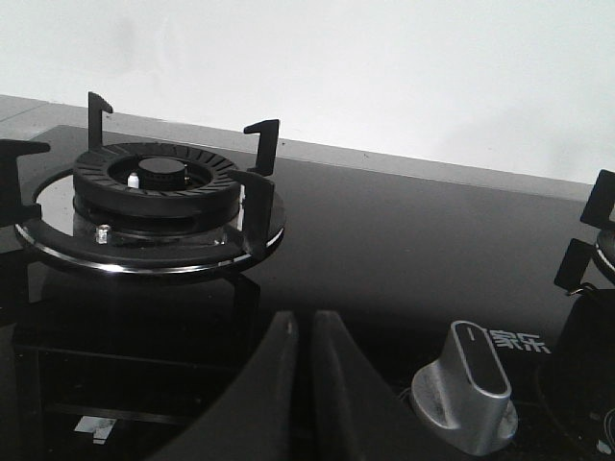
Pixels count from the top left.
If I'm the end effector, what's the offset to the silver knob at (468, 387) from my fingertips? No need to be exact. Right 58 millimeters; down 46 millimeters; forward 38 millimeters
